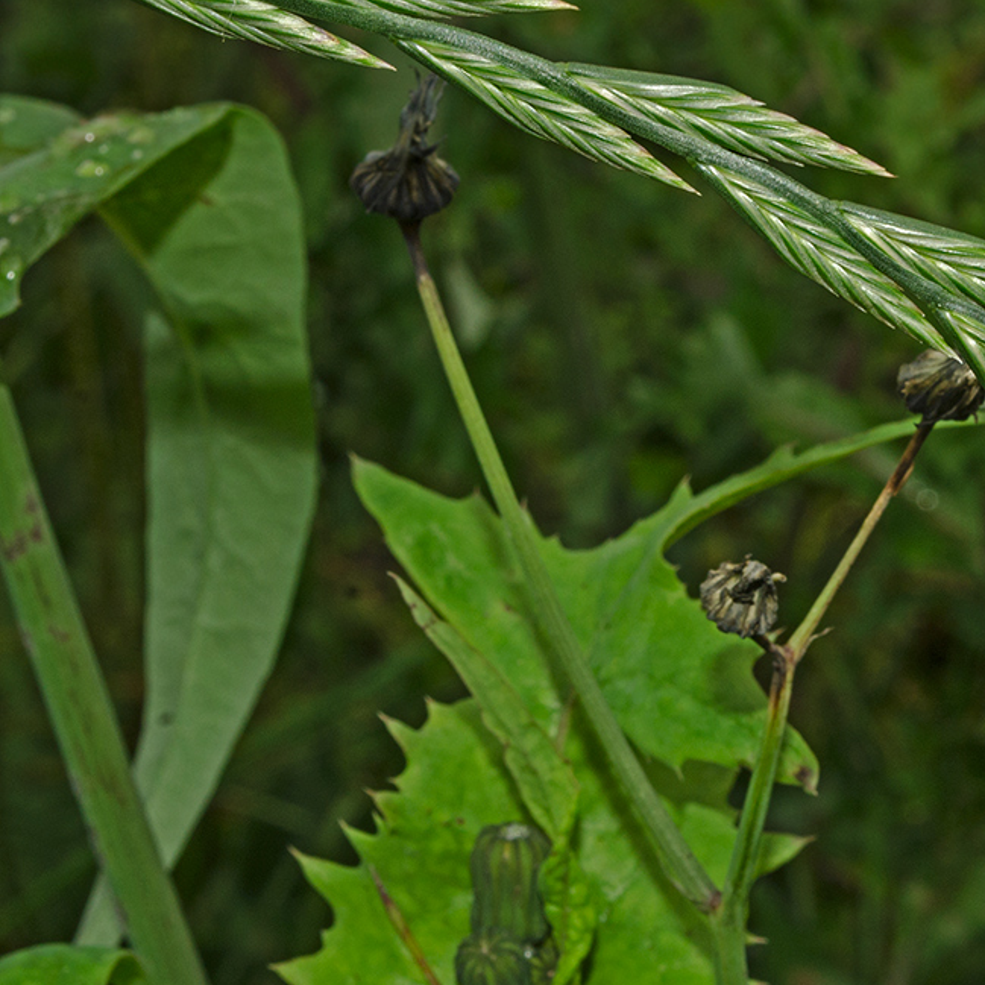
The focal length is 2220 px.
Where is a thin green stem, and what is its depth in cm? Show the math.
Position in the image: (556, 618)
Opposite edges: (402, 229), (703, 908)
Span in pixels = √((703 - 402)² + (908 - 229)²) = 743 px
True span ≈ 4.1 cm
Distance = focal length × true span / span in pixels = 2220 × 4.1 / 743 = 12.3 cm
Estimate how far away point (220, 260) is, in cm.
16.7
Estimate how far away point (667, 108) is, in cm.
10.7
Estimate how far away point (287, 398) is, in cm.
17.0
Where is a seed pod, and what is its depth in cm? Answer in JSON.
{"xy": [407, 164], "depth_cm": 12.7}
